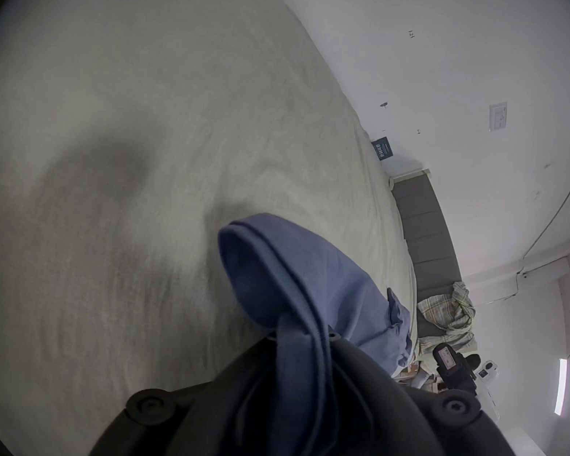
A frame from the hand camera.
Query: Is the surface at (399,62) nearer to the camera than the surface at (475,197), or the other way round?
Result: Of the two, the surface at (475,197) and the surface at (399,62), the one nearest the camera is the surface at (399,62).
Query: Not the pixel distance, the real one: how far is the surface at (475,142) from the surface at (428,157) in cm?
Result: Going straight from the surface at (475,142) to the surface at (428,157) covers 39.5 cm.
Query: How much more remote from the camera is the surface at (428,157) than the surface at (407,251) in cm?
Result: From the camera, the surface at (428,157) is more distant than the surface at (407,251) by 17.0 cm.
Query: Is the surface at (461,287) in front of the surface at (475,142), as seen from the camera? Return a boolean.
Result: true
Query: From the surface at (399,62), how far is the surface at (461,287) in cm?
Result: From the surface at (399,62) to the surface at (461,287) it is 115.7 cm.
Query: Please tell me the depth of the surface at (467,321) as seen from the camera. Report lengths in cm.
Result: In this image, the depth of the surface at (467,321) is roughly 63.9 cm.
